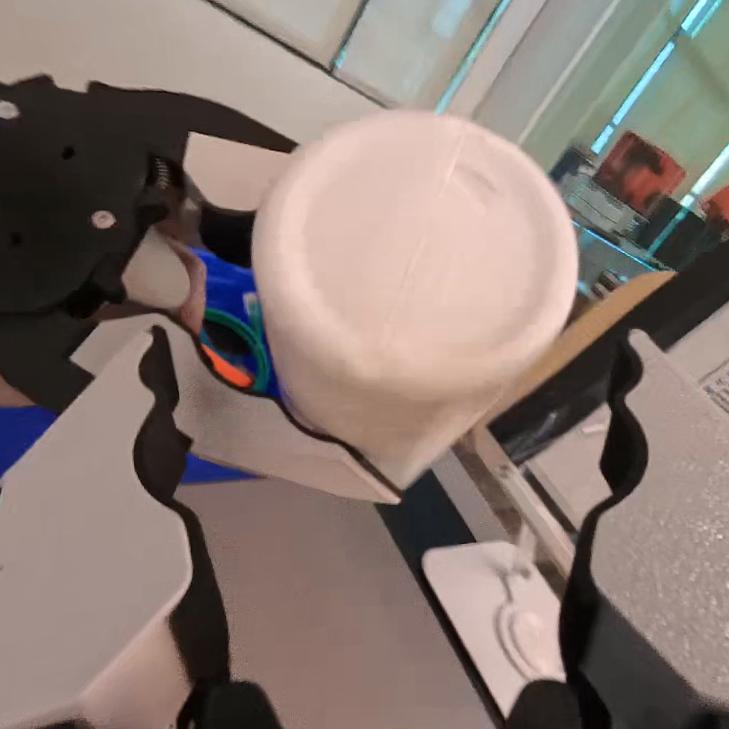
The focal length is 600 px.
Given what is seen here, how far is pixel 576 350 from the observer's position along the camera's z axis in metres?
0.511

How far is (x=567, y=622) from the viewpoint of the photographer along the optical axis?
0.074 m

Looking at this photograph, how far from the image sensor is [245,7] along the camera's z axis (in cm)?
271.0

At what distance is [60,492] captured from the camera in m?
0.088

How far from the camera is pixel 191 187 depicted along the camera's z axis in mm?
192

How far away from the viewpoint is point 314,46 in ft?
9.687

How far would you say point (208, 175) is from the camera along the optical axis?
0.191 metres
